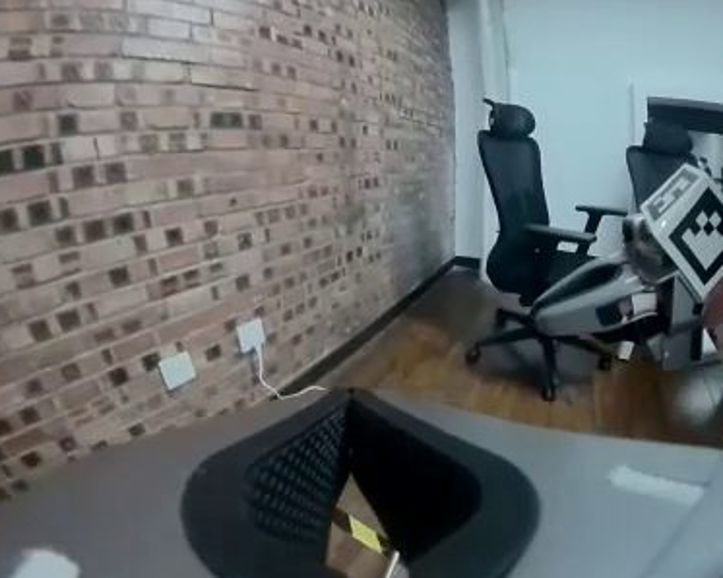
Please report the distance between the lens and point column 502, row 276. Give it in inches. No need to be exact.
About 46 inches from the camera.
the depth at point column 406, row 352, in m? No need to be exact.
1.45 metres, roughly.
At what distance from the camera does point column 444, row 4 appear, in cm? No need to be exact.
Its depth is about 163 centimetres.
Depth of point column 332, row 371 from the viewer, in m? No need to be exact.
It's 1.33 metres away.
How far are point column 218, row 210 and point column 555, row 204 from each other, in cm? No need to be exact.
Looks like 210 centimetres.
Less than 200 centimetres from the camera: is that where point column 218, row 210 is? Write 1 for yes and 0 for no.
1
